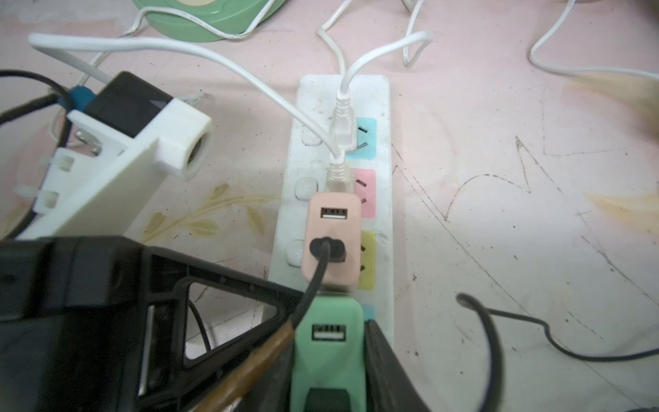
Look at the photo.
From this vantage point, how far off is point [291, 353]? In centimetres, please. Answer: I'd estimate 8.0 centimetres.
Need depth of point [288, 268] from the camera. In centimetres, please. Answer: Roughly 15.6 centimetres.
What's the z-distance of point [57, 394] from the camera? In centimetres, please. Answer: Maybe 6.7 centimetres.
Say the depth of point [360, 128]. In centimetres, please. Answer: Its depth is about 18.1 centimetres.
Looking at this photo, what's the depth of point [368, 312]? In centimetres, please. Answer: About 13.6 centimetres.
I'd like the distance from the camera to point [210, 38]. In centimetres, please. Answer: Roughly 25.7 centimetres from the viewpoint.
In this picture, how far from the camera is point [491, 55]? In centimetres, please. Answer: 23.3 centimetres, roughly.
